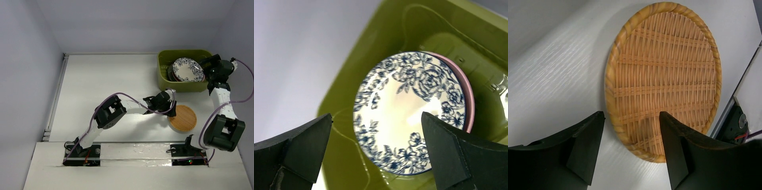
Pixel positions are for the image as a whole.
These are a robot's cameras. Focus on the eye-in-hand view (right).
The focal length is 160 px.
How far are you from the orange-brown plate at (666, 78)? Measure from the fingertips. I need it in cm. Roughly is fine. I'd put it at 6 cm.
